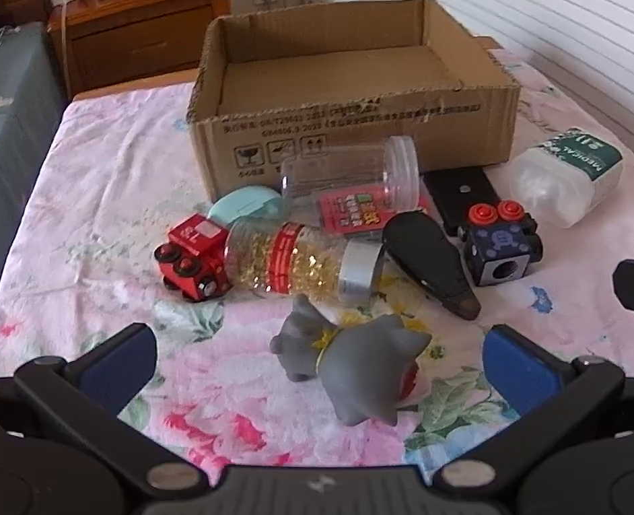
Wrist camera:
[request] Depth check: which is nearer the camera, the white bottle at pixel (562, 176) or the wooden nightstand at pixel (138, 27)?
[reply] The nearer one is the white bottle.
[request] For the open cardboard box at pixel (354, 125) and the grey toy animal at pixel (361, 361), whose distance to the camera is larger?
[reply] It's the open cardboard box.
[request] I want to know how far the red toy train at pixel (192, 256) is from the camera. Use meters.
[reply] Roughly 0.317 meters from the viewpoint.
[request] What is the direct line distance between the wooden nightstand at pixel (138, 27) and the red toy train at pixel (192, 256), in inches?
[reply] Roughly 40.9 inches in a straight line.
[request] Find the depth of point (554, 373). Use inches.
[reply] Somewhere near 3.9 inches.
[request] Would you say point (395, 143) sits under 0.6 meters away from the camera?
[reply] Yes
